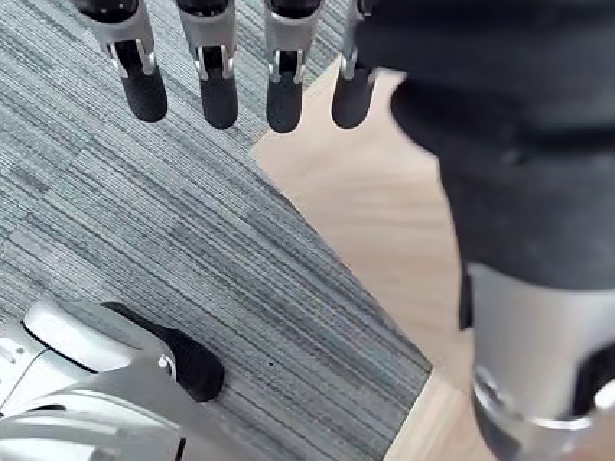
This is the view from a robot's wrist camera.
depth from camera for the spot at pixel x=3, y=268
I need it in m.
0.506 m.
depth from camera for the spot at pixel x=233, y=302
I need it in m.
0.594 m.
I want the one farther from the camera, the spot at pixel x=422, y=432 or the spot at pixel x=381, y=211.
The spot at pixel x=422, y=432.
